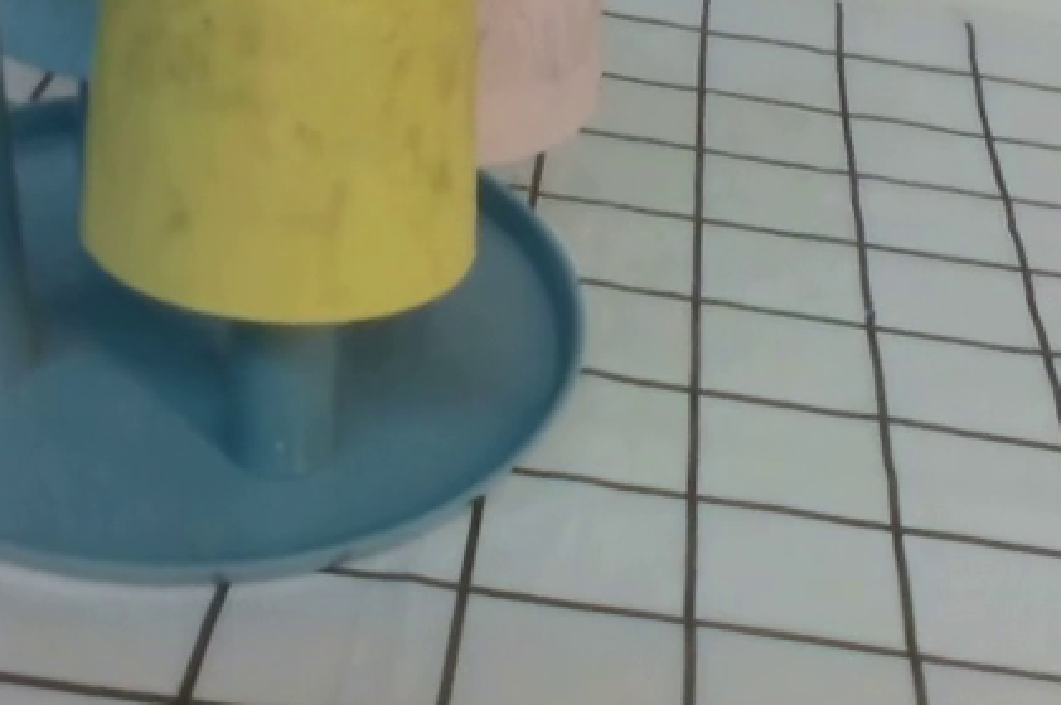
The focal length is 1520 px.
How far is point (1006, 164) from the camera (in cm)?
48.9
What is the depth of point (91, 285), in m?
0.37
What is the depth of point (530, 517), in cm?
33.9
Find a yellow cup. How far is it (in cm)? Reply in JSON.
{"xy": [283, 164], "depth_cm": 26.1}
